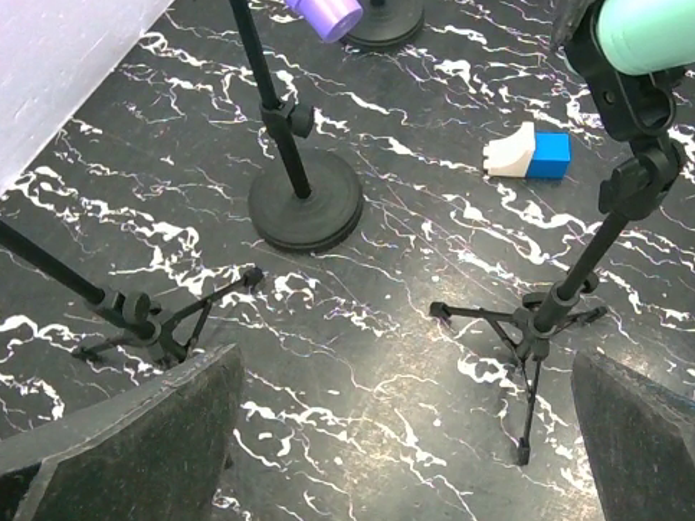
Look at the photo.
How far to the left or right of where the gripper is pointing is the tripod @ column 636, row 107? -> Maybe 8.7 centimeters to the right.
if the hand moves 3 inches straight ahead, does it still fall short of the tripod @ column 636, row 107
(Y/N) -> Y
